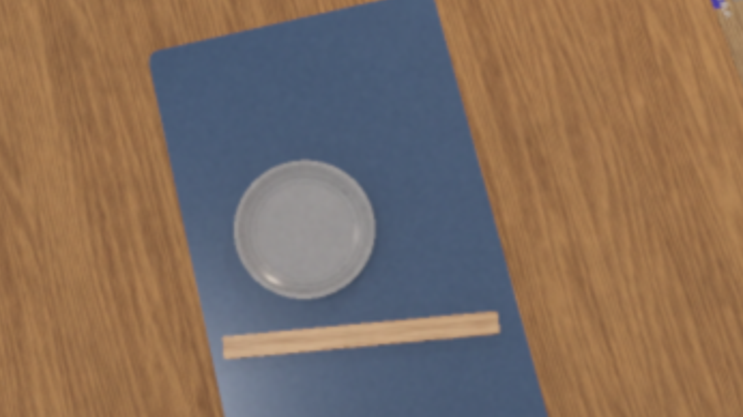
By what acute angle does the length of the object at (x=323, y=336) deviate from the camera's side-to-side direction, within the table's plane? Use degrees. 6 deg.
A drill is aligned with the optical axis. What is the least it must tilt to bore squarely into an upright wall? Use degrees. 77 deg.
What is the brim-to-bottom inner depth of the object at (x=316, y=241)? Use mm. 10 mm.
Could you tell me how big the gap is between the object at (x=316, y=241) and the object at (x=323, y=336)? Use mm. 29 mm.
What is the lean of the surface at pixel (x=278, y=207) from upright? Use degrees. 89 deg.
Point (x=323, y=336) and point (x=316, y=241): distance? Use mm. 93 mm.
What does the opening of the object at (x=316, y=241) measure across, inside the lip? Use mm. 128 mm.
